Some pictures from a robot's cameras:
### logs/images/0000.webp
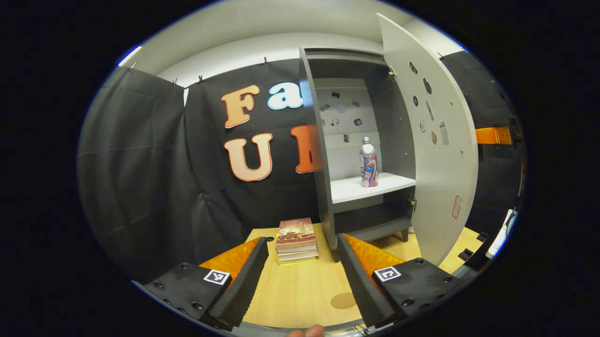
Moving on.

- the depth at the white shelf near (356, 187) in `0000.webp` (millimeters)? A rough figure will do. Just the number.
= 549
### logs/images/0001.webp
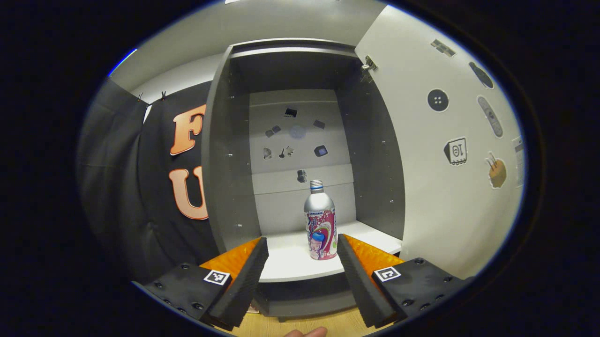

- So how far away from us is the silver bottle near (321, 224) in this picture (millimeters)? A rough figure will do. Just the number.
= 276
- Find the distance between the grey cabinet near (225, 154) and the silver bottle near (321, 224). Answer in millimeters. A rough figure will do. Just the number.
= 244
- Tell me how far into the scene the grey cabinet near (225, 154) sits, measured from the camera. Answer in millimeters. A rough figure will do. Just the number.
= 271
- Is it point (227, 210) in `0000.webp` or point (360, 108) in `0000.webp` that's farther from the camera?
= point (227, 210) in `0000.webp`
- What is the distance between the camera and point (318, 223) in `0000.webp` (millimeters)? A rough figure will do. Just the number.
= 933
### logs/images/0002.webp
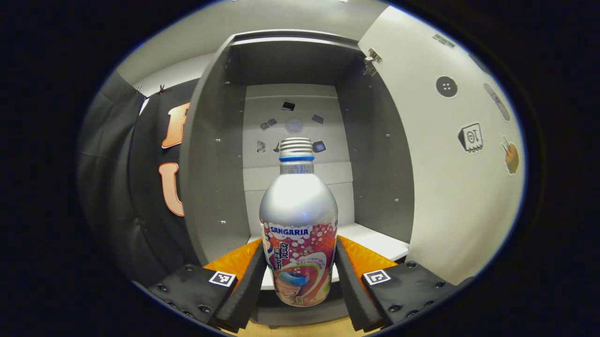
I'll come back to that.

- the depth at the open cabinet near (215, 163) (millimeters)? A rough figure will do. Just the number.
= 240
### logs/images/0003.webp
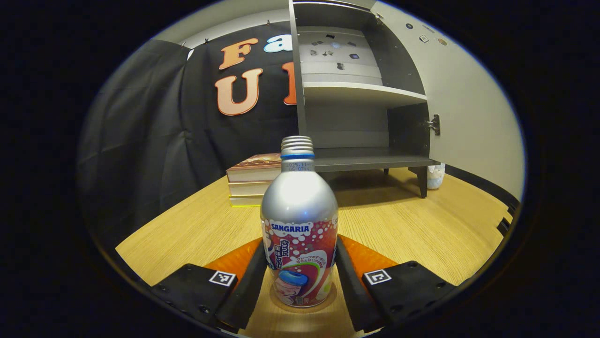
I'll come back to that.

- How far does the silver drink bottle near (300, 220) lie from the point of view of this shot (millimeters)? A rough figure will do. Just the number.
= 89
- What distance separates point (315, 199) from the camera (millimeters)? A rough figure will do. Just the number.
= 97
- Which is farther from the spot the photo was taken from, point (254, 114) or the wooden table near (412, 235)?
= point (254, 114)
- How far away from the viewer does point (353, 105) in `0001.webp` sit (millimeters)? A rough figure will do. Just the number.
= 447
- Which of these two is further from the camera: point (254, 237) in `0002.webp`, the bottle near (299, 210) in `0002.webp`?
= point (254, 237) in `0002.webp`
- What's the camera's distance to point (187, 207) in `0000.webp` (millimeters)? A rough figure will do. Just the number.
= 703
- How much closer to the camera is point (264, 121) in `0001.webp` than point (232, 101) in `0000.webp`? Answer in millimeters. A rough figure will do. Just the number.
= 305
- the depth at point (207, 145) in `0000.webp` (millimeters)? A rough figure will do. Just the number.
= 849
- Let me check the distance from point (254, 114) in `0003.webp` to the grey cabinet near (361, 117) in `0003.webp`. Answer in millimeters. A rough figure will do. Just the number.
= 538
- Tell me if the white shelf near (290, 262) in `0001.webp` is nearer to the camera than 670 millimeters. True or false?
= true
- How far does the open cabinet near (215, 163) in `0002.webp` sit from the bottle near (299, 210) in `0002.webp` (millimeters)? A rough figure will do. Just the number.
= 217
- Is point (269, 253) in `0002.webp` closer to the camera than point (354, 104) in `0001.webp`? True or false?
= true
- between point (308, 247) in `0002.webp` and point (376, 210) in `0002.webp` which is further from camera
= point (376, 210) in `0002.webp`
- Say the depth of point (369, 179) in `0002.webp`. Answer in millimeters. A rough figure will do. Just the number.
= 402
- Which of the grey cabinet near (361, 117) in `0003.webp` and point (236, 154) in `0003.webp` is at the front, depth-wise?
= grey cabinet near (361, 117) in `0003.webp`
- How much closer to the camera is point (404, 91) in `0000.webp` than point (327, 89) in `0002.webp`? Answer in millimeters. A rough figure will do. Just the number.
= 139
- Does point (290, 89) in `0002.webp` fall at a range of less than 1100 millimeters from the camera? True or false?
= true
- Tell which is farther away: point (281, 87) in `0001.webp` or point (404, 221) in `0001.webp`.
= point (281, 87) in `0001.webp`
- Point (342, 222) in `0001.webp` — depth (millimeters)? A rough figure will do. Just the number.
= 529
